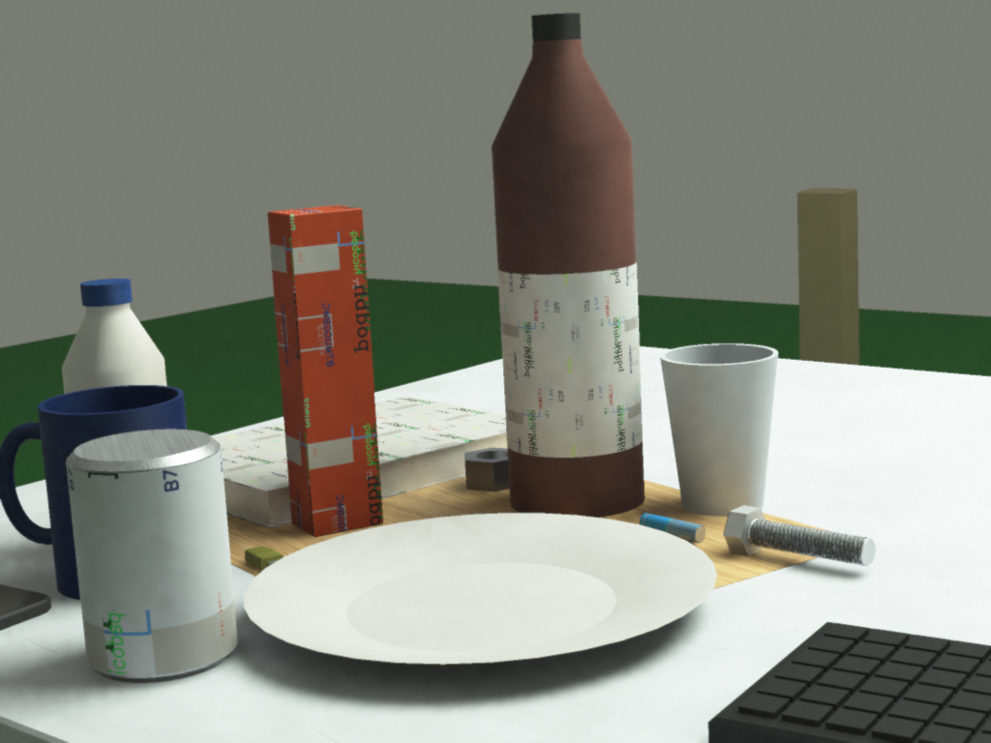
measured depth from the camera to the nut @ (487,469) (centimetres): 109.3
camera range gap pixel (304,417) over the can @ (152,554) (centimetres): 22.9
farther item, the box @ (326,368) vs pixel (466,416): pixel (466,416)
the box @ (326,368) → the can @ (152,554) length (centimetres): 25.4
